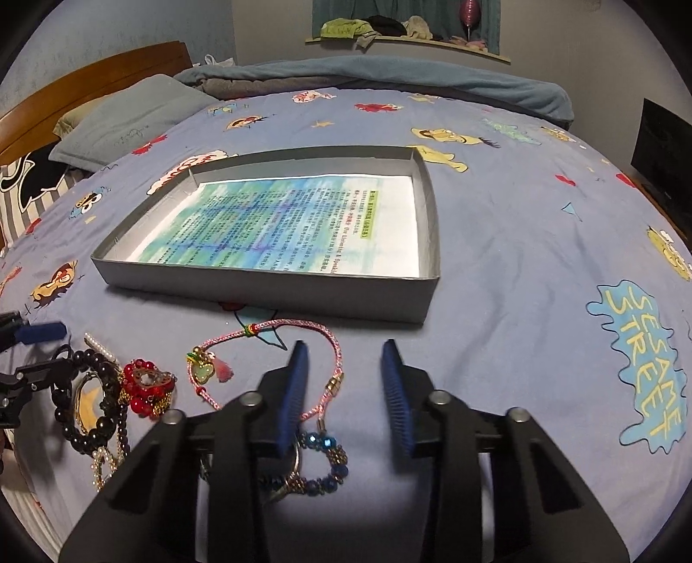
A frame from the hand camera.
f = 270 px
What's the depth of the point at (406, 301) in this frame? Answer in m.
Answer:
0.13 m
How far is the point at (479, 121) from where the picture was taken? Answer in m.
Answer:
0.49 m
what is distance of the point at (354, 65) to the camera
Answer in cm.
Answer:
79 cm
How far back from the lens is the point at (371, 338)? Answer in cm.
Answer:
14 cm
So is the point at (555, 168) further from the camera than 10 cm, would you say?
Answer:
yes
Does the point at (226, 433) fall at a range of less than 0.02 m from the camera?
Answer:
no
